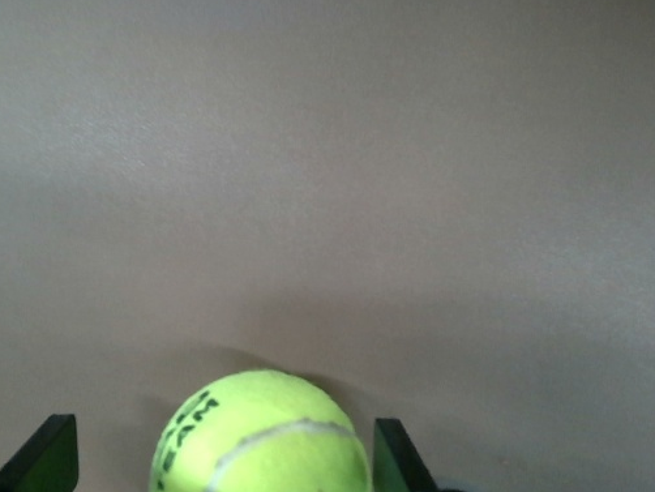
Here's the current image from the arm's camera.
<question>What's the lateral misalignment of the yellow-green tennis ball relative to the jaws?</question>
<answer>Right 1.0 centimetres</answer>
